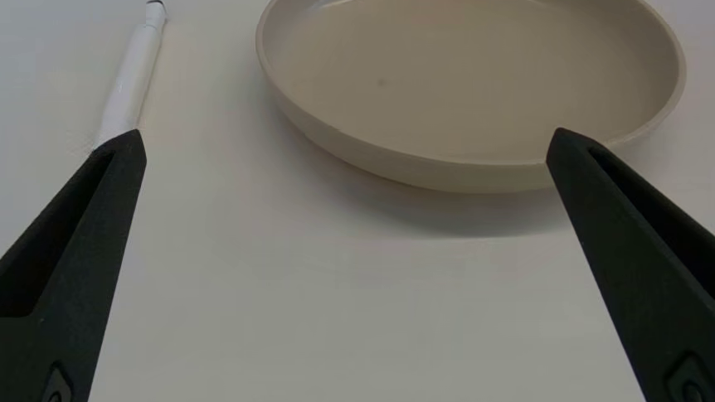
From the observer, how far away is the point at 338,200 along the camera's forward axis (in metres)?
0.236

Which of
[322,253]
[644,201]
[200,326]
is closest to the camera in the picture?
[644,201]

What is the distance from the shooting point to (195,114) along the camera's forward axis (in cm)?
27.6

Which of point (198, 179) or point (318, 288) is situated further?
point (198, 179)

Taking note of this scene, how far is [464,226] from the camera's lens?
22.8cm

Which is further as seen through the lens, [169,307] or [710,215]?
[710,215]

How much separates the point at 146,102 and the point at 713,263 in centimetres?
26.9

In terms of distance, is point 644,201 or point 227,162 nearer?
point 644,201

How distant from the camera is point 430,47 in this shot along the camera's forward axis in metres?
0.311

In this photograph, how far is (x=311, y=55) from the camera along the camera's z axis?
11.93 inches

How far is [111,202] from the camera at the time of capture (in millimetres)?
94

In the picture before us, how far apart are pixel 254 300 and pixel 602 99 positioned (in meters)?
0.200

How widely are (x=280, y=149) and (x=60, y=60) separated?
168mm

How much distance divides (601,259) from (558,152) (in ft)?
0.087

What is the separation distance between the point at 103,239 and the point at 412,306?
0.131 meters

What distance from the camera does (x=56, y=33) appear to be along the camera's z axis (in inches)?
13.17

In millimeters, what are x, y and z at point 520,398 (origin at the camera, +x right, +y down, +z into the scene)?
(51, 63, 179)

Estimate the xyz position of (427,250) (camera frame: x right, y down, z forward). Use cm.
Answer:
(2.7, 2.0, 21.8)

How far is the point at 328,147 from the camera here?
0.236m

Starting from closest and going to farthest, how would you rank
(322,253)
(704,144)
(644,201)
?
1. (644,201)
2. (322,253)
3. (704,144)

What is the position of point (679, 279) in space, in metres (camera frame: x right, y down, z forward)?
(0.047, 0.011, 0.083)

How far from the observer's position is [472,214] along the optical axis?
9.13 inches

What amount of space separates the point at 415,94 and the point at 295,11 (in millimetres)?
96
